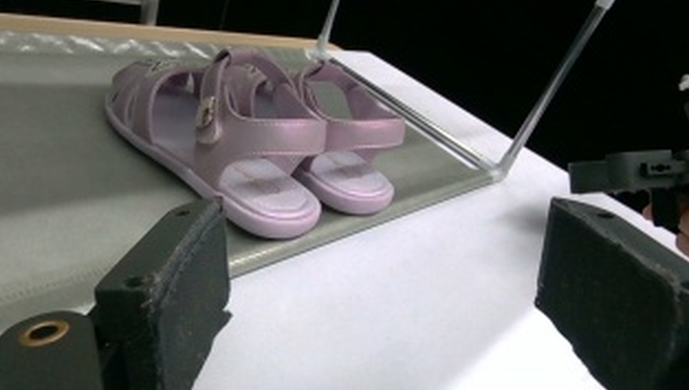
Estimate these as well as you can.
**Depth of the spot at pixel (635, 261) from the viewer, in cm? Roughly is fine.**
~7 centimeters.

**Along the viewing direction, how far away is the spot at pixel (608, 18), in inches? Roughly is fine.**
~46 inches.

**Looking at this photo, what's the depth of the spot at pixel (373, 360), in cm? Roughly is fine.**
~22 centimeters.

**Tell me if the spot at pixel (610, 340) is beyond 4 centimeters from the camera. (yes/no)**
Yes.

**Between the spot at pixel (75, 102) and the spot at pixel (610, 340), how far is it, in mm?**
~320 millimeters.

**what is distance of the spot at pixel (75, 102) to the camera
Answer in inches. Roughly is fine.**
~12 inches.

